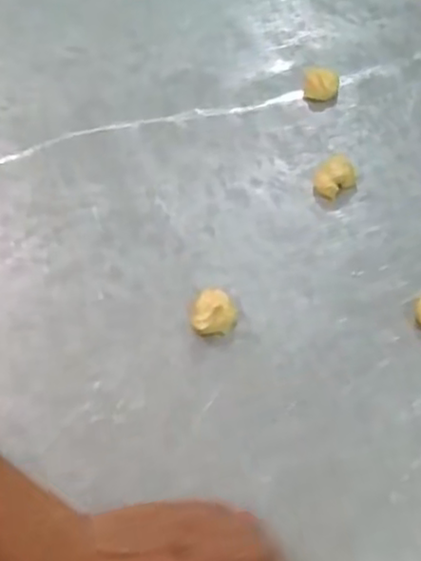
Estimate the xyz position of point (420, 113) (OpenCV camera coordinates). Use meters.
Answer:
(0.223, -0.176, 0.685)

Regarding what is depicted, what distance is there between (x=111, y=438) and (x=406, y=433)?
0.754ft

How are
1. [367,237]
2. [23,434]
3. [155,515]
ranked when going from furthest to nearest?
[367,237], [23,434], [155,515]

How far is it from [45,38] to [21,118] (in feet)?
0.393

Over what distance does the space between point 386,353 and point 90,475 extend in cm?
25.2

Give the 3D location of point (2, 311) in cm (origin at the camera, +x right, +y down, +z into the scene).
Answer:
(-17.6, 2.3, 60.3)

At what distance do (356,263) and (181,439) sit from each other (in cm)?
21.4

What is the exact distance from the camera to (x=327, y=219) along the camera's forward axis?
2.070 feet

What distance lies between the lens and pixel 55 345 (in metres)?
0.590

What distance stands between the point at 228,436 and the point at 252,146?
281 mm

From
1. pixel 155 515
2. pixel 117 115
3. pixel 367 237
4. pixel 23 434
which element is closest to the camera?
pixel 155 515

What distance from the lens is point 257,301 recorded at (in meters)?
0.606

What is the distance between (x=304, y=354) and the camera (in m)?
0.580

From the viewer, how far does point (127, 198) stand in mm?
650

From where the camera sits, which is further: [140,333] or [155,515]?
[140,333]

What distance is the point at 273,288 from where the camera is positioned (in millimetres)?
610

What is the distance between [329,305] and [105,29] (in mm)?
409

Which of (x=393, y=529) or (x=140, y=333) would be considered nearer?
(x=393, y=529)

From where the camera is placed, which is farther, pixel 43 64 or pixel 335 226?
pixel 43 64

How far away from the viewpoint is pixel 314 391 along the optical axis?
1.858 ft

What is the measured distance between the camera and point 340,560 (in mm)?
516

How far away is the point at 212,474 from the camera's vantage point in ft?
1.794

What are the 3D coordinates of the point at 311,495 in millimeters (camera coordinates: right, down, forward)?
(76, 157, 537)
